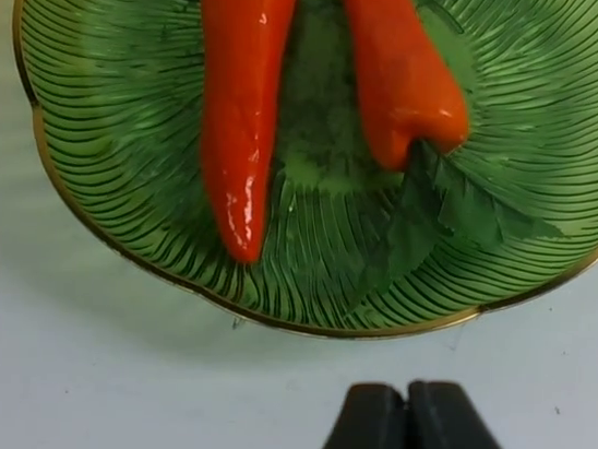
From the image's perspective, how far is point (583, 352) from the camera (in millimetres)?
354

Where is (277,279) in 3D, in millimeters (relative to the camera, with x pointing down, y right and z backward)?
(20, -8, -358)

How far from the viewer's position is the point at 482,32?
411mm

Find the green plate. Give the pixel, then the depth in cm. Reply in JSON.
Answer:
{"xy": [579, 42], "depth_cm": 40.1}

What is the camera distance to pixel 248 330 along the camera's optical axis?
1.180 feet

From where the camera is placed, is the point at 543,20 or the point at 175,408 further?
the point at 543,20

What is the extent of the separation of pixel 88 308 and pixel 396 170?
0.402 ft

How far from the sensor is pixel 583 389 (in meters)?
0.349

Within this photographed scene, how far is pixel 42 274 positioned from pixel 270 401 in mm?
96

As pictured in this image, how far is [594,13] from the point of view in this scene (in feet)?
1.308

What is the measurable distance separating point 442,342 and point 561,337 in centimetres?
4.4

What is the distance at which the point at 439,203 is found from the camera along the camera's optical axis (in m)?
0.342

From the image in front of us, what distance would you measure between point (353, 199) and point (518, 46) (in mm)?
100

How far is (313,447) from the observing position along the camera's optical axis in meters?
0.341

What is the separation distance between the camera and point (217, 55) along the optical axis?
37.4 cm

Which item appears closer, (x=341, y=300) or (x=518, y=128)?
(x=341, y=300)

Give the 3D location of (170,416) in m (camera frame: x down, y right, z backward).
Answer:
(0.066, -0.044, -0.347)
